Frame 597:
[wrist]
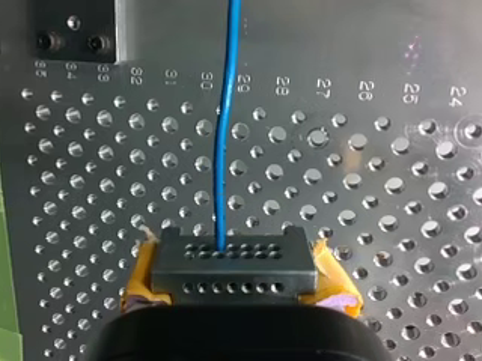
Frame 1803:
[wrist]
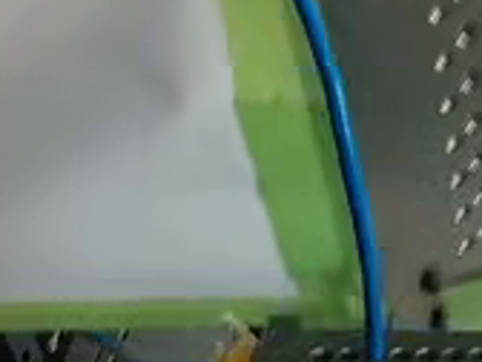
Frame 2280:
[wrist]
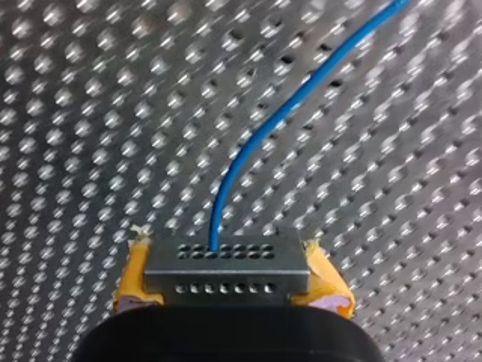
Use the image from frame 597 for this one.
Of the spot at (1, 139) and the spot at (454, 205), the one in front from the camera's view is the spot at (454, 205).
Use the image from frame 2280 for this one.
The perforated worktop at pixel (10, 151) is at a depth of 0.272 m.
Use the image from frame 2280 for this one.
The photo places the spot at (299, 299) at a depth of 0.112 m.
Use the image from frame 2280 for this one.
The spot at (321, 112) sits 0.243 m from the camera.
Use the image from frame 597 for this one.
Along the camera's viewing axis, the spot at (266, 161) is 0.242 m out.
